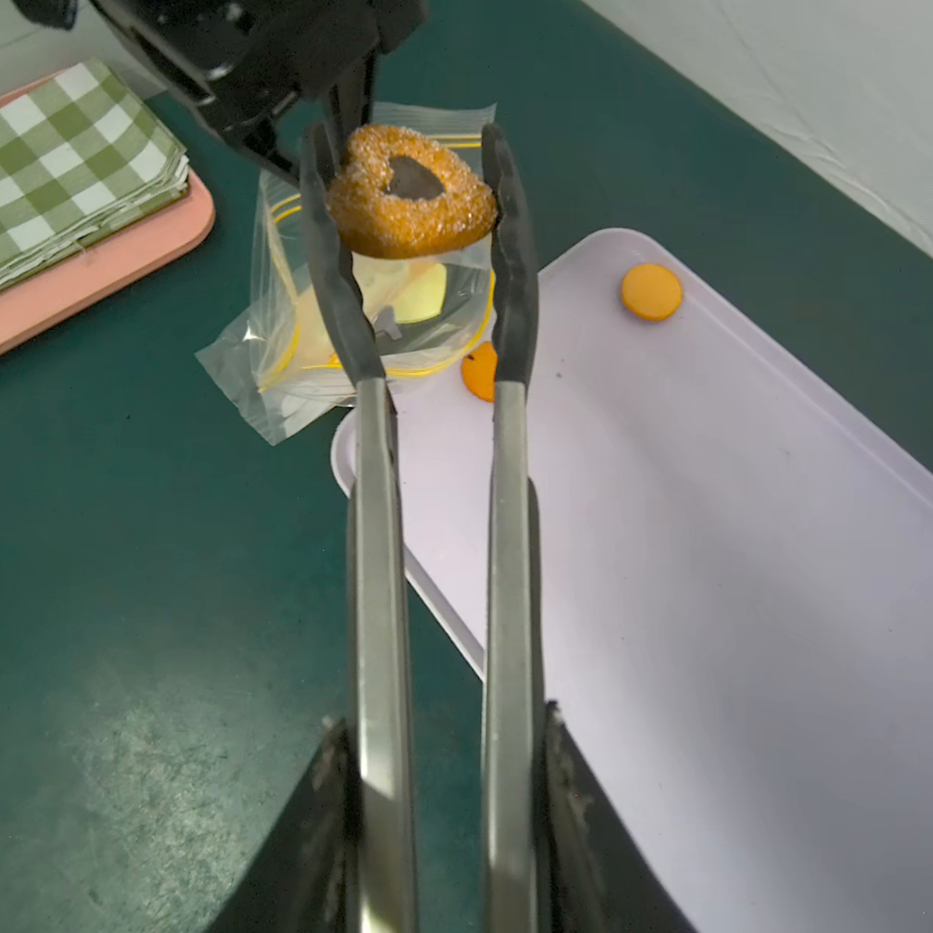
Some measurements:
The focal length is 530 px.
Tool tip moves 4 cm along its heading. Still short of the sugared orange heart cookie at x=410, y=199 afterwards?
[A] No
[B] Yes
[B]
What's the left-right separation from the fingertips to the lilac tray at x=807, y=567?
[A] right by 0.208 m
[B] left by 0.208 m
[A]
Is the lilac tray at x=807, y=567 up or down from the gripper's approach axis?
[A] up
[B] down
[B]
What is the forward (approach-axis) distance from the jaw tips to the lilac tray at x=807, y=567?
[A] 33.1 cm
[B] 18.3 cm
[B]
